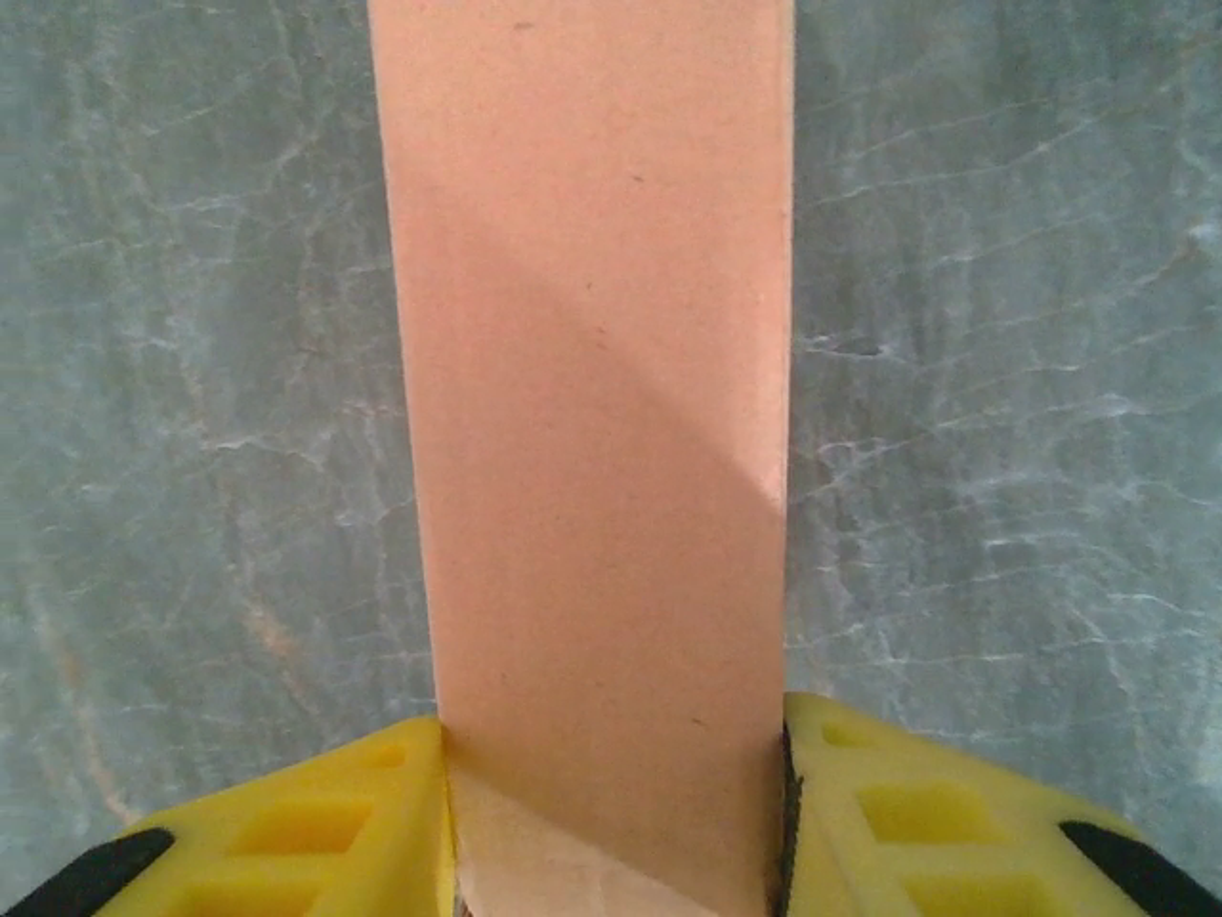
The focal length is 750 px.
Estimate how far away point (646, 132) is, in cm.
7.0
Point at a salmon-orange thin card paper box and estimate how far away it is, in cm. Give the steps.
Pixel: (587, 151)
Edge pixels: (415, 458), (783, 458)
Span in pixels = 783 − 415 = 368 px
Real span ≈ 3.8 cm
Depth = focal length × real span / span in pixels = 750 × 3.8 / 368 = 7.7 cm
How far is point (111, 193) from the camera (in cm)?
22.4
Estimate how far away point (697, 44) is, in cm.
6.8
